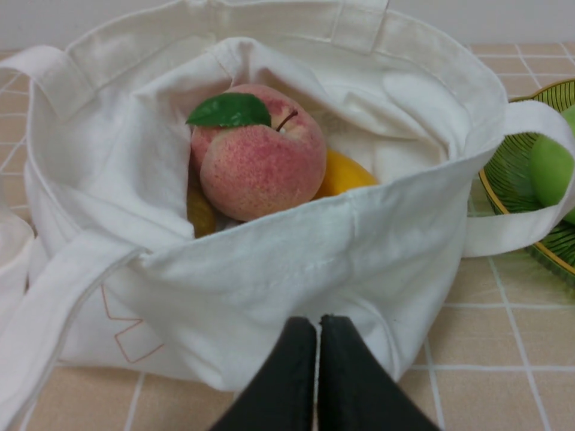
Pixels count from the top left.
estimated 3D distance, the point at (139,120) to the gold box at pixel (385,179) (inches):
Not in this picture.
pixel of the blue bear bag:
Not in view.
bag position in the image:
(280,276)
